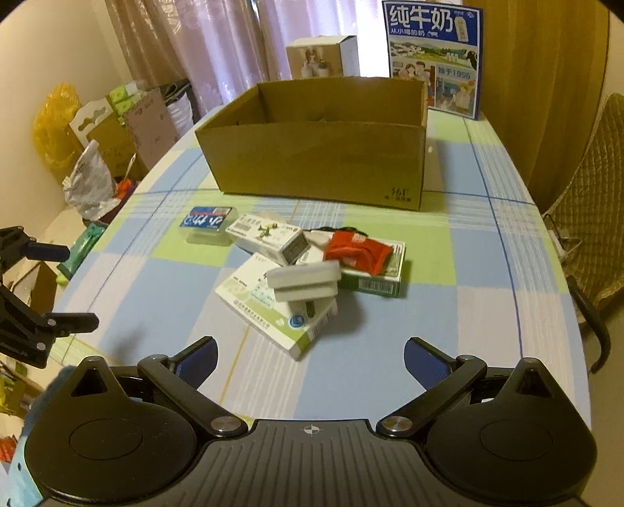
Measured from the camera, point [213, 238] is 39.5 centimeters away.
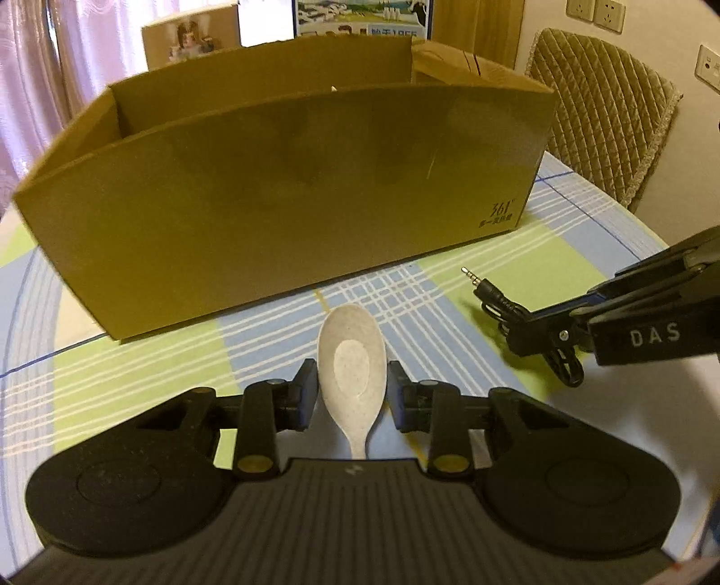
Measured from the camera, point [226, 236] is 16.0 centimeters away.
